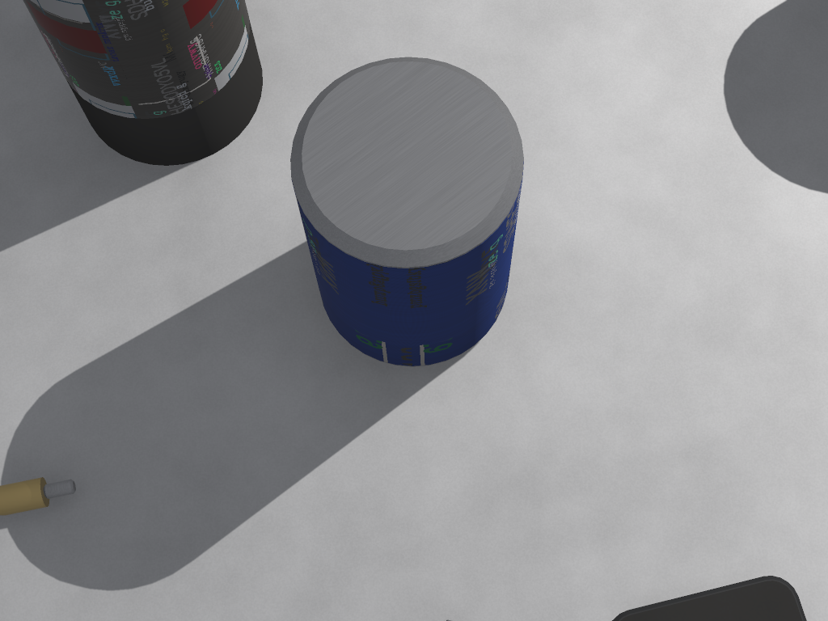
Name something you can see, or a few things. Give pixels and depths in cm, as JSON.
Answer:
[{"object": "can", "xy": [409, 206], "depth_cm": 39.3}]

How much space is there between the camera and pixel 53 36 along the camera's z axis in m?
0.444

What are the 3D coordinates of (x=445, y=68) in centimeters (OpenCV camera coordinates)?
(1.0, -7.8, 40.9)

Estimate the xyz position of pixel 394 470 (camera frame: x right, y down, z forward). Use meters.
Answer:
(-0.007, 0.060, 0.477)

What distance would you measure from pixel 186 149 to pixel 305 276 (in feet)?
0.233

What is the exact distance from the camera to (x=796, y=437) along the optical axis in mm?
478

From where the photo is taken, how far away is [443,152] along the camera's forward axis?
0.399m

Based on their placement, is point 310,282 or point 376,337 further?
point 310,282

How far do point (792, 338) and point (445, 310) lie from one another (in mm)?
148

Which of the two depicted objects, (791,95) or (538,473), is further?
(791,95)

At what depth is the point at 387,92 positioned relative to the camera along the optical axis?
40.7cm

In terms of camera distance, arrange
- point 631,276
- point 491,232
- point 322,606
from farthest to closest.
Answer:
point 631,276 > point 322,606 > point 491,232

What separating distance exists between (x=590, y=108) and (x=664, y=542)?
0.591 feet

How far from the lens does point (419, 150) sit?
40.0 cm

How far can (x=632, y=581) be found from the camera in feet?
1.513

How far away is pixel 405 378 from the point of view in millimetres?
489

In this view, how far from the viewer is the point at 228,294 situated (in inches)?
19.77

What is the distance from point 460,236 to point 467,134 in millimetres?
35
